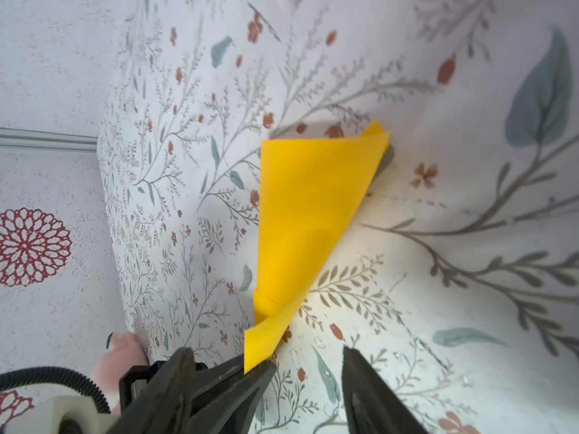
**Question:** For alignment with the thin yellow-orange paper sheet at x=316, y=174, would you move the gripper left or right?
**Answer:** right

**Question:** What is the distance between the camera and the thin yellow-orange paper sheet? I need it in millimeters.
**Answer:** 135

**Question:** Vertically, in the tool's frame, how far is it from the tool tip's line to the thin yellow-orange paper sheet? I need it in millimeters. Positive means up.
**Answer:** 47

